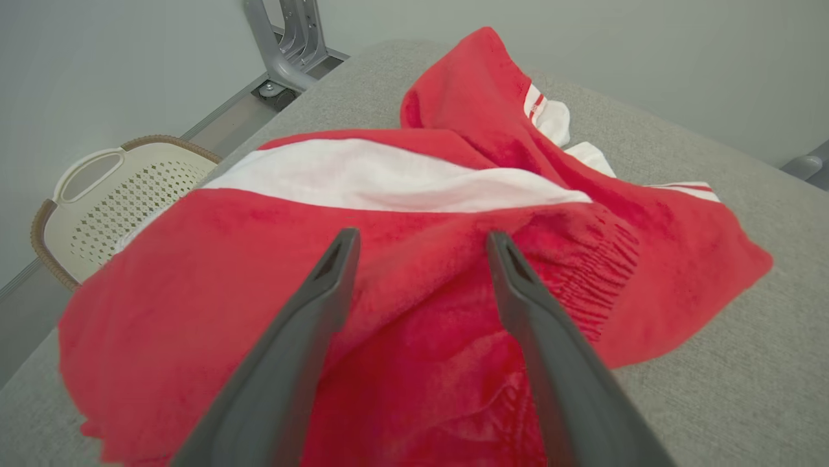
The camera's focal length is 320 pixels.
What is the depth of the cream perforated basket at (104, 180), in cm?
46.1
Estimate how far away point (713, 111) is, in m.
0.454
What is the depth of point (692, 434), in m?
0.130
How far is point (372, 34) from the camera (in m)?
0.631
